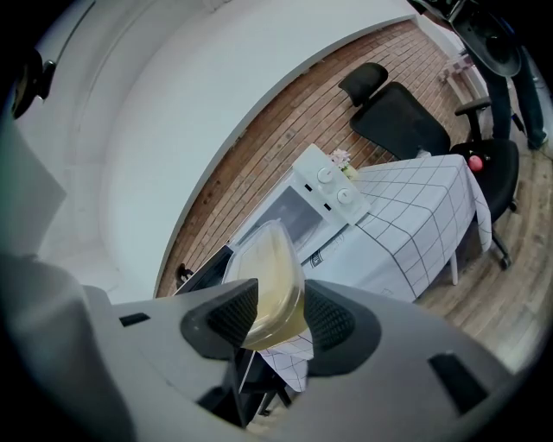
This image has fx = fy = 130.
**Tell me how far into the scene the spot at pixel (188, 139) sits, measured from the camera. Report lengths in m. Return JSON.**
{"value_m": 0.665}

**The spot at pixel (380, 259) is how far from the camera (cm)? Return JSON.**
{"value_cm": 21.2}

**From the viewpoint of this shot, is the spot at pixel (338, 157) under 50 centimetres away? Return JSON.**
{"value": false}

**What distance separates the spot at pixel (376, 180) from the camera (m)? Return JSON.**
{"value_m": 0.425}

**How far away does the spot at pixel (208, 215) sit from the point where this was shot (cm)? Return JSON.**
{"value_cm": 94.8}

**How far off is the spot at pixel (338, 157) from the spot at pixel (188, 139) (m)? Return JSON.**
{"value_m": 0.906}

